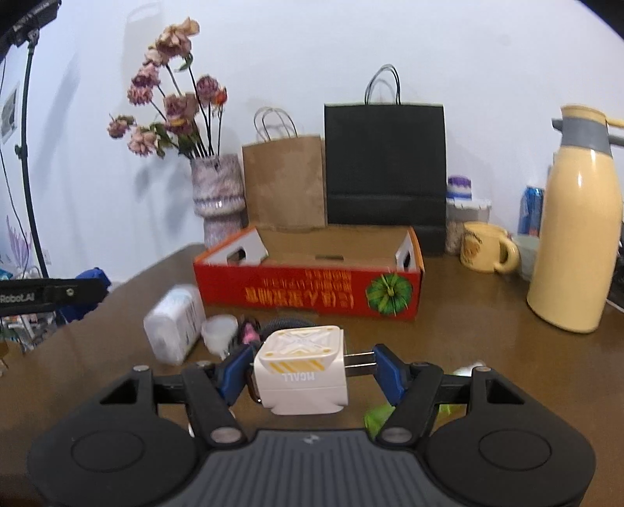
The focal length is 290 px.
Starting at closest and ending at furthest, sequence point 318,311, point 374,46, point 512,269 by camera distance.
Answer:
point 318,311, point 512,269, point 374,46

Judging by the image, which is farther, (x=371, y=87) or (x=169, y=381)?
(x=371, y=87)

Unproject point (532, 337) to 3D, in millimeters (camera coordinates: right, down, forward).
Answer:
(284, 73, 291)

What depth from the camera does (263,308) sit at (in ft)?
1.348

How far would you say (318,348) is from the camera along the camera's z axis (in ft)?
0.397

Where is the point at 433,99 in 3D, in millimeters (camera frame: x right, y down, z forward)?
(288, -434, 548)

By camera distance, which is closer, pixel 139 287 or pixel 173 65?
pixel 139 287

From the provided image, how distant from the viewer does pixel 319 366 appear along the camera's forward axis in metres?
0.114

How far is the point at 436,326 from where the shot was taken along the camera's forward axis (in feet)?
1.125

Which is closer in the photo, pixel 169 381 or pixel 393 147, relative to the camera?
pixel 169 381

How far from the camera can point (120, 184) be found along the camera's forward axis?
82.2 centimetres

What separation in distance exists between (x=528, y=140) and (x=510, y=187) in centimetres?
14.4

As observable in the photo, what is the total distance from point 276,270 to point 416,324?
0.638ft

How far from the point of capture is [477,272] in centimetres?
49.0

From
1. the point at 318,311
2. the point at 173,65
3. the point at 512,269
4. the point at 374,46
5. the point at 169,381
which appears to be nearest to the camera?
the point at 169,381

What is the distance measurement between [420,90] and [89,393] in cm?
83.6

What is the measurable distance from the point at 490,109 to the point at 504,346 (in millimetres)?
587

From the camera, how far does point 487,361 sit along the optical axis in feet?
0.880

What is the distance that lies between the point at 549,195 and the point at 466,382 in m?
0.375

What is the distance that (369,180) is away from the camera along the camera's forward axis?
22.11 inches

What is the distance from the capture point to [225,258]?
490 millimetres

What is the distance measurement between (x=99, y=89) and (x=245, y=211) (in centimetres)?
83.2

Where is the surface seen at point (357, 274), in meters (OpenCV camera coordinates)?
(0.054, -0.008, 0.352)
